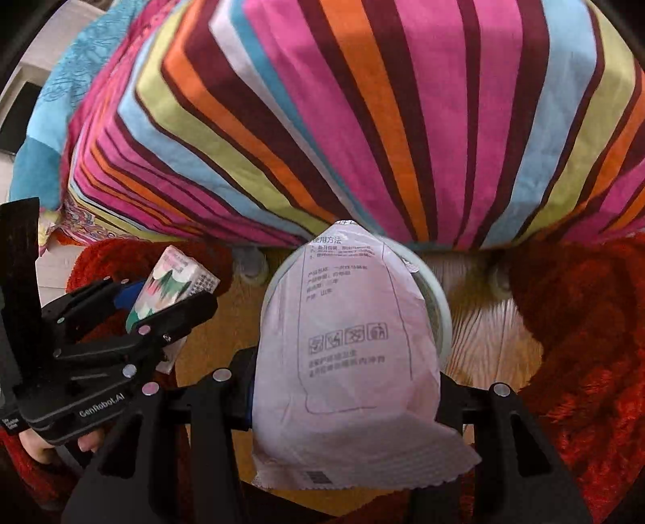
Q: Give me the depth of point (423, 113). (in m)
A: ~0.095 metres
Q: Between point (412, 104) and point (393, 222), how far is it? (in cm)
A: ~14.0 centimetres
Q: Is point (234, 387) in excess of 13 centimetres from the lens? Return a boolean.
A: false
